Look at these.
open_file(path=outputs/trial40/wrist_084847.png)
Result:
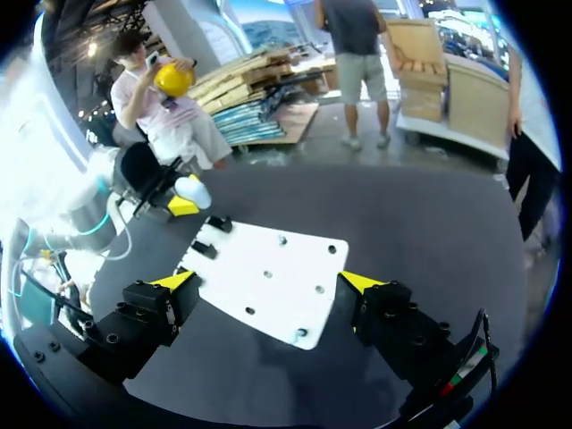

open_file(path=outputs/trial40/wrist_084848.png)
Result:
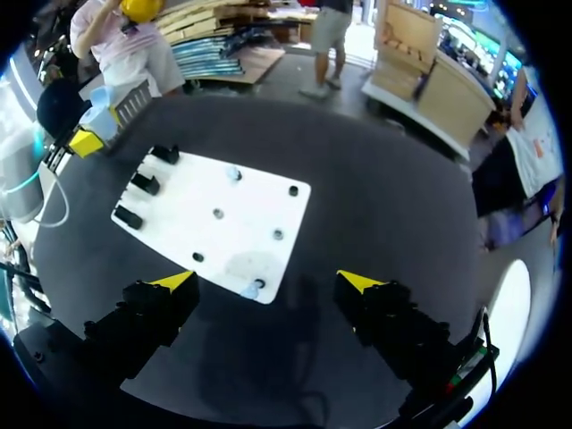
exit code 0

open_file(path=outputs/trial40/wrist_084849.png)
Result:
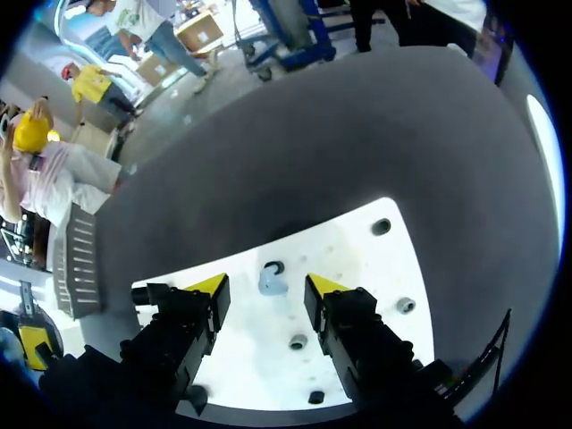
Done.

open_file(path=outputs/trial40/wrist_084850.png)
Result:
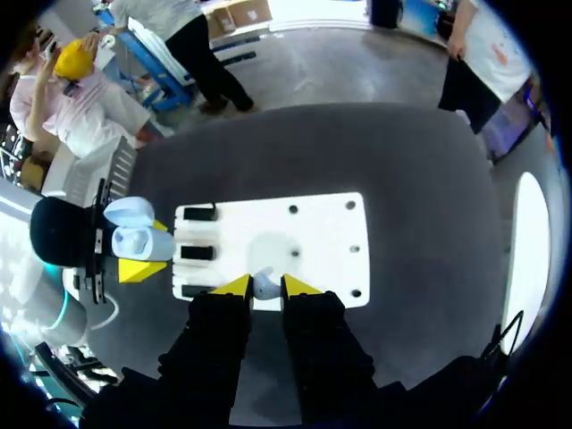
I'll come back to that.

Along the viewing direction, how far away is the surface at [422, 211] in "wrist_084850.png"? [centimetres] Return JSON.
{"estimate_cm": 22.6}
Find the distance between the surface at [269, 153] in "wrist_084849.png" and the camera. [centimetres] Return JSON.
{"estimate_cm": 16.9}
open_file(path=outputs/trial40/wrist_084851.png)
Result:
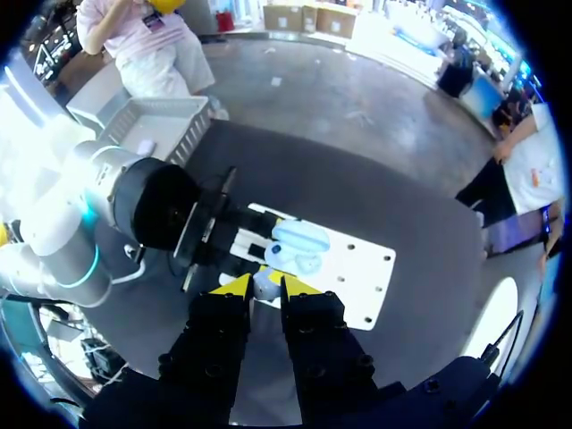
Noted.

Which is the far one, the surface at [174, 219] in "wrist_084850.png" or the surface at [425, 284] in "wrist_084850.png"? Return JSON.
{"estimate": "surface at [174, 219] in \"wrist_084850.png\""}
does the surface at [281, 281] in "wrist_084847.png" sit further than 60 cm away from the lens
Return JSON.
{"estimate": false}
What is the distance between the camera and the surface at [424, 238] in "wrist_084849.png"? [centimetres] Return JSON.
{"estimate_cm": 10.7}
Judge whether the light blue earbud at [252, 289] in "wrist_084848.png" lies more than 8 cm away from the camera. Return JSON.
{"estimate": true}
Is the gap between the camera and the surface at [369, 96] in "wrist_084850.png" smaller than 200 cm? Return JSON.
{"estimate": true}
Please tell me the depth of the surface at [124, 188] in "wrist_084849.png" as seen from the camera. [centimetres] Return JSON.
{"estimate_cm": 25.2}
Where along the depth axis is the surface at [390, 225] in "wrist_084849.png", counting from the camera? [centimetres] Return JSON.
{"estimate_cm": 11.1}
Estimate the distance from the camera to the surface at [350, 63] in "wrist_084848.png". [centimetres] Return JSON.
{"estimate_cm": 173.6}
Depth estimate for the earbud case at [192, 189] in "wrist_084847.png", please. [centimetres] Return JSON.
{"estimate_cm": 23.5}
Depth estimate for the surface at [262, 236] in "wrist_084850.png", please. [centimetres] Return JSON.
{"estimate_cm": 26.0}
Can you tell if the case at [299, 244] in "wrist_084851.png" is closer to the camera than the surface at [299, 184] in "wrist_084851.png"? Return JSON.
{"estimate": true}
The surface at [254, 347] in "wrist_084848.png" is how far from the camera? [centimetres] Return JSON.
{"estimate_cm": 17.3}
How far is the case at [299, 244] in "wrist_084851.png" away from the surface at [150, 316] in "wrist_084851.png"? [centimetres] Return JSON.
{"estimate_cm": 36.7}
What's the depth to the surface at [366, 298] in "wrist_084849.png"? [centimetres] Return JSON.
{"estimate_cm": 7.5}
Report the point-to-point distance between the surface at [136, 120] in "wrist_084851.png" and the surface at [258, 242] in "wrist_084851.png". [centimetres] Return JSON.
{"estimate_cm": 55.2}
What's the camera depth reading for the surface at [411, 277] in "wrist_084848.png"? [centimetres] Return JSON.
{"estimate_cm": 18.9}
